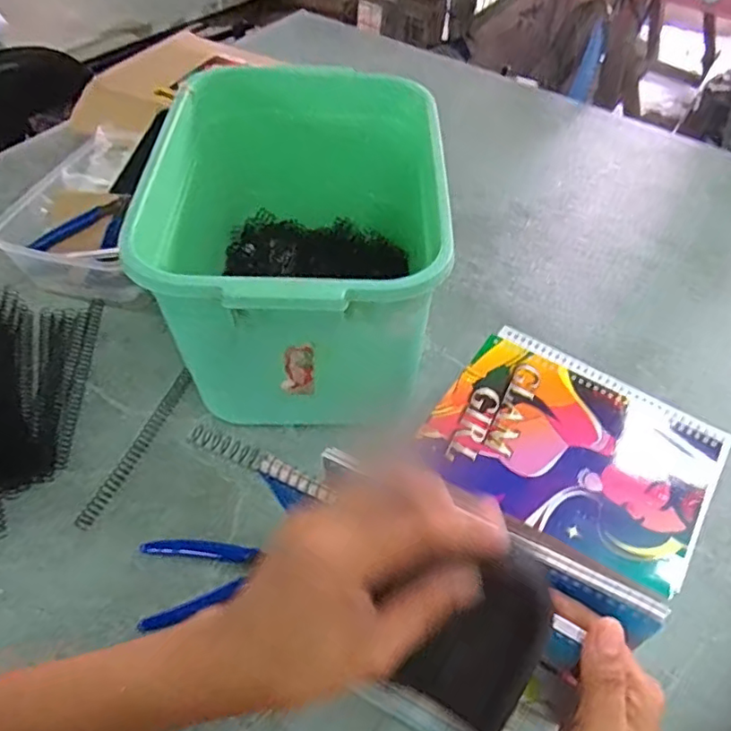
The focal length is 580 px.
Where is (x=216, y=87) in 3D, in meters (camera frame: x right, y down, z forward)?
(-0.140, -0.264, 0.620)

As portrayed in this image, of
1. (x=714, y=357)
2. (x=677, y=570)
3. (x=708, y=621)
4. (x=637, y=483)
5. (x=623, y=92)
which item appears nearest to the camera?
(x=677, y=570)

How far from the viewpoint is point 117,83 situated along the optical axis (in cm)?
85.5

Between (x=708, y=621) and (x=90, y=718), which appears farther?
(x=708, y=621)

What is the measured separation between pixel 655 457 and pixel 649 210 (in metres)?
0.561

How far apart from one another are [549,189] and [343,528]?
773 mm

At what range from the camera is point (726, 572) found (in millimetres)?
453

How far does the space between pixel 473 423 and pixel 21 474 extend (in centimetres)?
39.1

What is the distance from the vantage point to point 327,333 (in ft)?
1.506

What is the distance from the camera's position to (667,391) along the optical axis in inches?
23.25

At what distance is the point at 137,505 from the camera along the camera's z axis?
1.668ft

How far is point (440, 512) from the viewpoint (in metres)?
0.213

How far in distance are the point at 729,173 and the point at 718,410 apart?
52.1cm

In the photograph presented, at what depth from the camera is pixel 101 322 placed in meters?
0.664

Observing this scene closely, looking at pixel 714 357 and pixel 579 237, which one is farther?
pixel 579 237

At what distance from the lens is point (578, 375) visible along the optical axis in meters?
0.454

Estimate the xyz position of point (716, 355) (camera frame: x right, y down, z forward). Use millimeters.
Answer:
(407, -12, 644)

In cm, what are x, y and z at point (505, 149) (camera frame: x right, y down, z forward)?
(22.4, -33.4, 94.4)

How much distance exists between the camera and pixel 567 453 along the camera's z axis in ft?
1.323

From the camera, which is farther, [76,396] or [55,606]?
[76,396]

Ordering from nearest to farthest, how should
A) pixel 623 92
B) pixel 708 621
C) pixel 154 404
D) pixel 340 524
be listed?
pixel 340 524 → pixel 708 621 → pixel 154 404 → pixel 623 92

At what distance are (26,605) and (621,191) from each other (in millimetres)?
876

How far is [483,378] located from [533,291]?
11.47 inches
